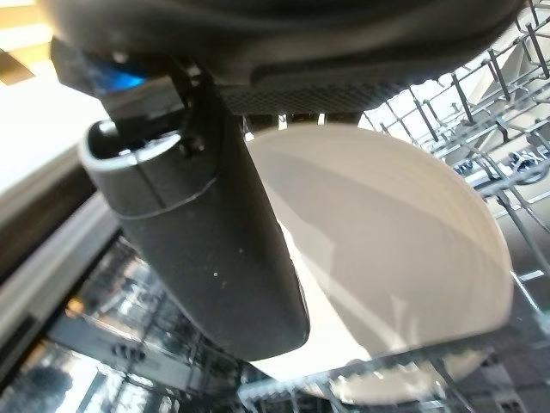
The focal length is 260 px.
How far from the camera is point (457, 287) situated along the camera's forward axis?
152mm

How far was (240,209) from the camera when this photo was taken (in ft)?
0.219

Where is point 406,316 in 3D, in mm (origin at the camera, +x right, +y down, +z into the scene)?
(79, 60, 156)

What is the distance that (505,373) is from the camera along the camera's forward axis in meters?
0.171

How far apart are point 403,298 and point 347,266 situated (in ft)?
0.125

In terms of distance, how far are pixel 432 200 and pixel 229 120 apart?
13.6 centimetres

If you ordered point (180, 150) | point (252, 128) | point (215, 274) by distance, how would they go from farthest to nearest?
point (252, 128), point (215, 274), point (180, 150)

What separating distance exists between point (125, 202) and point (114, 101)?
0.021 meters

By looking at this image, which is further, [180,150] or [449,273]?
[449,273]

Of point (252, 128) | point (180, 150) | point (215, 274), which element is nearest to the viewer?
point (180, 150)

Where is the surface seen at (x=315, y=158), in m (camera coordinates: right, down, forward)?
(0.024, -0.033, 0.150)

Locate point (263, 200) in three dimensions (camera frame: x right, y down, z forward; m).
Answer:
(-0.003, -0.004, 0.074)

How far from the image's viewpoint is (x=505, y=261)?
0.152m

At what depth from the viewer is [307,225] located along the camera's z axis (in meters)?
0.158

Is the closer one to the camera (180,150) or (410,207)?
(180,150)

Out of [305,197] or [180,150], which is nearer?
[180,150]

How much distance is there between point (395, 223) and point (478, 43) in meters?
0.116

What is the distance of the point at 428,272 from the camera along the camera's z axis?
0.156 meters

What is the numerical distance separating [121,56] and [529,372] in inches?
10.42

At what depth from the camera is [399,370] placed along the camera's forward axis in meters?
0.162

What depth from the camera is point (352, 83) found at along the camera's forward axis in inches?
2.38

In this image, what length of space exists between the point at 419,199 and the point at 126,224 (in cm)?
14.8

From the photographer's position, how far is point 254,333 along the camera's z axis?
94 millimetres
